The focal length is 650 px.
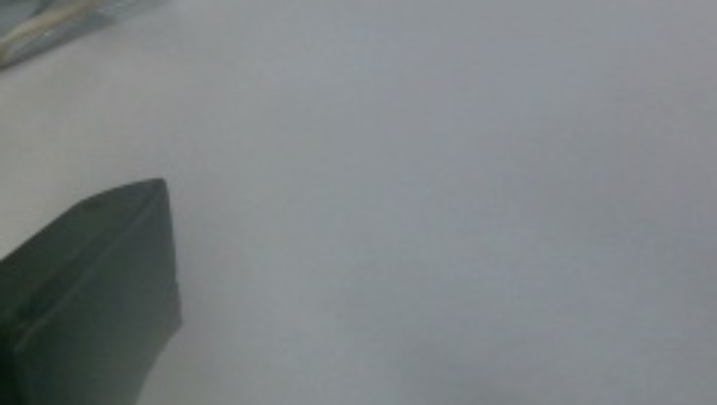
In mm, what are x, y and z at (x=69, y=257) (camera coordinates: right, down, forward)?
(-31, 6, 73)

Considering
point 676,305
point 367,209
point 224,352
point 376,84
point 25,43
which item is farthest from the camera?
point 25,43

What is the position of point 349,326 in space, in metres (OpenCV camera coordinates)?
(-0.002, 0.032, 0.172)

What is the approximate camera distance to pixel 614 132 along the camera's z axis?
0.646 ft

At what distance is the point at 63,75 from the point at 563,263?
24.4cm

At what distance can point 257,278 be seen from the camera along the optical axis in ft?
0.62

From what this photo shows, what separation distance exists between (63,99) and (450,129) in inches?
6.88

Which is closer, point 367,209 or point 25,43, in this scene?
point 367,209

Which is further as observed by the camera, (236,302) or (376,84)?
(376,84)

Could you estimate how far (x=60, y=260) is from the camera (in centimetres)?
7.3

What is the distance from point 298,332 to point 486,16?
156 millimetres

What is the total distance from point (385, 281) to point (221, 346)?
0.05 metres

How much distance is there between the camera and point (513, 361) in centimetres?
15.3

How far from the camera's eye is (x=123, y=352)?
0.08m

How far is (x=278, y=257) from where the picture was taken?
0.638 ft

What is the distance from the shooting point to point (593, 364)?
14.8 centimetres

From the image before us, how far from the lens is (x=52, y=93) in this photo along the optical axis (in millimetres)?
295

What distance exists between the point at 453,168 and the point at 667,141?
2.60 inches

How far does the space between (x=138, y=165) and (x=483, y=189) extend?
0.13 m

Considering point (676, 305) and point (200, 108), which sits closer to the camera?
point (676, 305)

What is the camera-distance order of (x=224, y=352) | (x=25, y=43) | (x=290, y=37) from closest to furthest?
(x=224, y=352)
(x=290, y=37)
(x=25, y=43)

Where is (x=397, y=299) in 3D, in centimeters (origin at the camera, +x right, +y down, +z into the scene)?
(1.1, 2.6, 17.4)

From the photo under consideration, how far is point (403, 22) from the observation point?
0.27m
